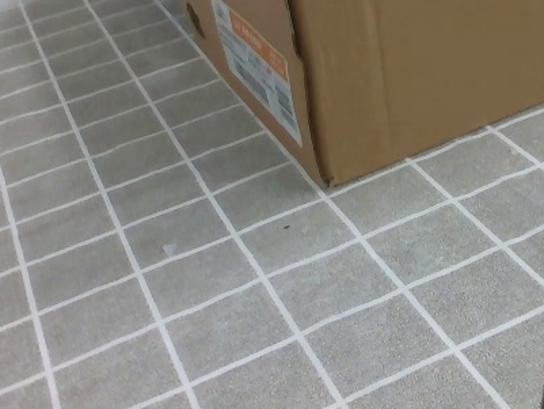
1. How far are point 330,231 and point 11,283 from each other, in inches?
6 inches
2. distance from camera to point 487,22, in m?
0.39 metres
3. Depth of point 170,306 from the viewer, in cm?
36 centimetres
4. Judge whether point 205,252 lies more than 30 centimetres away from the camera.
Yes
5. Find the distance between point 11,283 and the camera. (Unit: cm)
39 centimetres
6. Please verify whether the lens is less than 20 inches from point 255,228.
Yes
